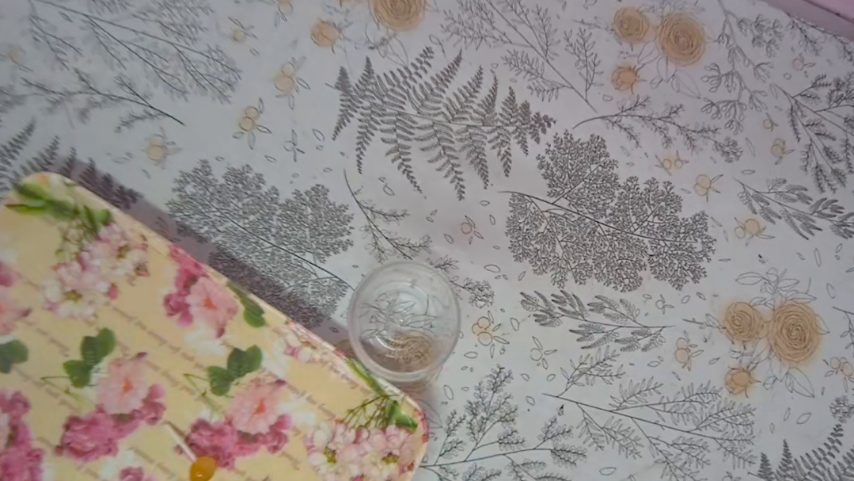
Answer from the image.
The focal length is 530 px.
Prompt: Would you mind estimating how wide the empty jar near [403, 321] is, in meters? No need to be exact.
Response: Maybe 0.08 meters.

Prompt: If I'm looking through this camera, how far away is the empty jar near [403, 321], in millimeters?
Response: Somewhere near 365 millimeters.

